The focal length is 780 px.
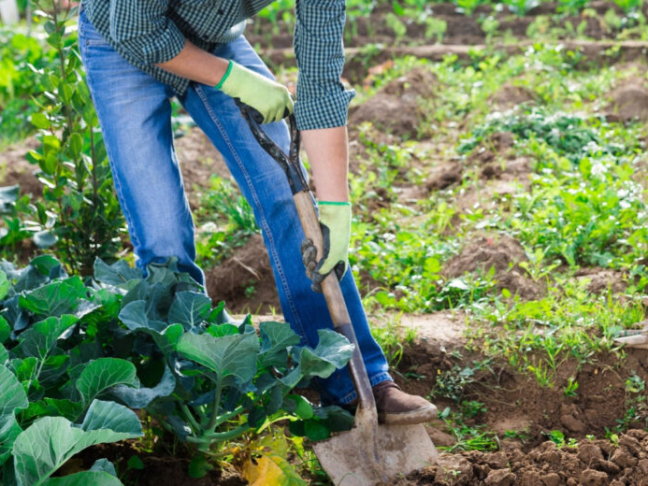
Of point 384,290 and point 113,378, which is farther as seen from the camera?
point 384,290

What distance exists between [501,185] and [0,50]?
5.29 meters

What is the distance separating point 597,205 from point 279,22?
5.17 m

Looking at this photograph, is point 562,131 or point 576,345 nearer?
point 576,345

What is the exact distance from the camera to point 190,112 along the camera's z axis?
7.96 feet

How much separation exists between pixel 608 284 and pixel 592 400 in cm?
58

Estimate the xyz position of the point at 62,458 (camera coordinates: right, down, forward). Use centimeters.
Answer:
(-49, 40, 146)

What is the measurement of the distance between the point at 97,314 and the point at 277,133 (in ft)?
2.44

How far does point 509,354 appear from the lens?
2506 millimetres

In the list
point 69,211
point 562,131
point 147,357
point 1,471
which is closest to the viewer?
point 1,471

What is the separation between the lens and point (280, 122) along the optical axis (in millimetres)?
2382

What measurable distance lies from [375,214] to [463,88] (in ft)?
6.44

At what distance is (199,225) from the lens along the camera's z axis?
3.82 m

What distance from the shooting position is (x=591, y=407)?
2314mm

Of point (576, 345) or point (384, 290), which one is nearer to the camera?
point (576, 345)

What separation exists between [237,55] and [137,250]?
2.22 ft

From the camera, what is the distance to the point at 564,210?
10.5ft

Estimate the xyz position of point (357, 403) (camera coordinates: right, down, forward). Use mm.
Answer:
(89, 426, 2073)

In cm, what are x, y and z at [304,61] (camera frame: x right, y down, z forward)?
(-5, -48, 208)

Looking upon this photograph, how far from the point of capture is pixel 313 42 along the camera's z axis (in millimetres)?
2049

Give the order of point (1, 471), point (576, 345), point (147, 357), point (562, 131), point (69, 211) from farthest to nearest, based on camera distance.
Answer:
point (562, 131), point (69, 211), point (576, 345), point (147, 357), point (1, 471)

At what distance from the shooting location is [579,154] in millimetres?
3874

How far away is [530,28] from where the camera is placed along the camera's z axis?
6194 mm
